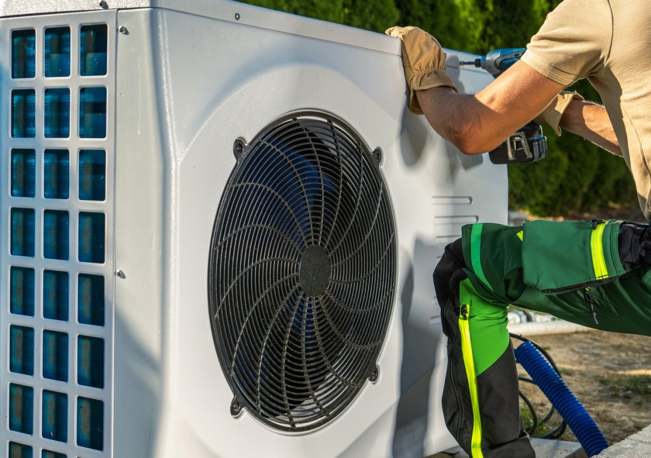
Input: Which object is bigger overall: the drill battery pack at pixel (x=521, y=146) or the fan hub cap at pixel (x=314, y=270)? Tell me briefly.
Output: The drill battery pack.
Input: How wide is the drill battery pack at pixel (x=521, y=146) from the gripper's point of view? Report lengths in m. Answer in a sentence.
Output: I'd put it at 0.06 meters.
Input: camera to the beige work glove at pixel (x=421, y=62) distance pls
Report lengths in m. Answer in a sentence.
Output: I'd estimate 2.00 meters.
